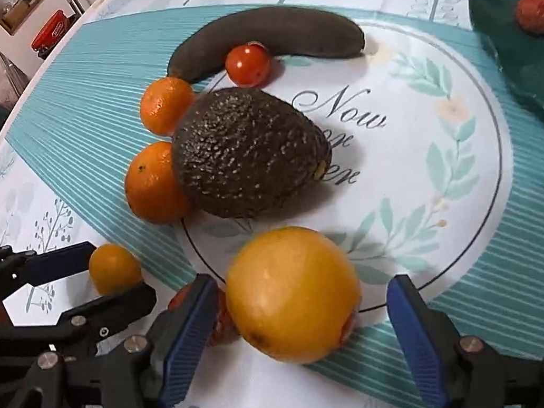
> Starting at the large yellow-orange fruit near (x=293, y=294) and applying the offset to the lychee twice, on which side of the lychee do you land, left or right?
right
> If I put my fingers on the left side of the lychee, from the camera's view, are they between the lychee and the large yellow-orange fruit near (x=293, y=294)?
yes
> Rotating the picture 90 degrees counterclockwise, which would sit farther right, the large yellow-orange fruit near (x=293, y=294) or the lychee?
the large yellow-orange fruit
